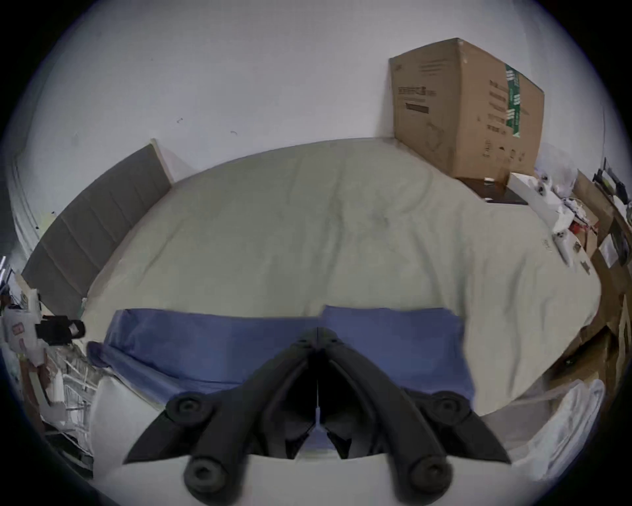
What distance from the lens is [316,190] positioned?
485 millimetres

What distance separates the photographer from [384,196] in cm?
42.2

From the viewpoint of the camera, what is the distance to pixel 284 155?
2.666 ft

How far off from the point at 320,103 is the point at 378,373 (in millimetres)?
1107

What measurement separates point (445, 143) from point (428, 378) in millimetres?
691

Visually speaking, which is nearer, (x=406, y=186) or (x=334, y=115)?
(x=406, y=186)

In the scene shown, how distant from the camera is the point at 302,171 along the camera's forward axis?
2.006 ft

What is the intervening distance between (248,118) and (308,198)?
31.16 inches

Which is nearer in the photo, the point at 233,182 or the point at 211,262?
the point at 211,262

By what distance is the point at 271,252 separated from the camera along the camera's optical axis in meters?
0.341

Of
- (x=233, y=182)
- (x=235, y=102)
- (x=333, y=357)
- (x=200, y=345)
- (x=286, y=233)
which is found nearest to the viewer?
(x=333, y=357)

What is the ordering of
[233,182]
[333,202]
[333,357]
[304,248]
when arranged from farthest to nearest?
1. [233,182]
2. [333,202]
3. [304,248]
4. [333,357]

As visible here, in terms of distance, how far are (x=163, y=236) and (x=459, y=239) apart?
0.789 meters

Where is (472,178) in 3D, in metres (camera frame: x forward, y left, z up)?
(0.478, -0.558, 0.269)

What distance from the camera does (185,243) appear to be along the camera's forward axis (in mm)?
414

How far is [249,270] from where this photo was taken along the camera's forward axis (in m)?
0.315

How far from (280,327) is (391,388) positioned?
199mm

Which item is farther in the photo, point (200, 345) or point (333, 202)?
point (333, 202)

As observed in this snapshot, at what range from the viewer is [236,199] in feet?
1.758

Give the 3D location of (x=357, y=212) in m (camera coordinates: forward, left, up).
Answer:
(0.387, -0.090, 0.086)

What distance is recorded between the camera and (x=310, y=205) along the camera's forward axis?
0.435 m

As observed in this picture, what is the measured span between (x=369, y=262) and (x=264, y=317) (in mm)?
180

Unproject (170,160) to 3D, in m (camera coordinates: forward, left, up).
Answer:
(0.913, 0.986, 0.629)
